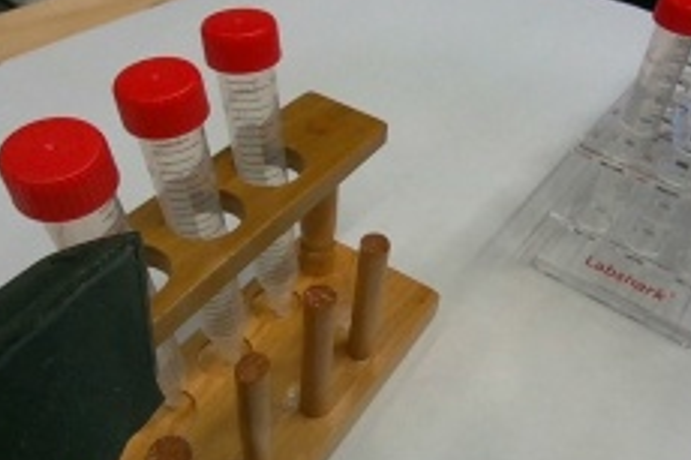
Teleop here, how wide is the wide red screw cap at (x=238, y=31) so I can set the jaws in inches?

It's about 0.8 in across.

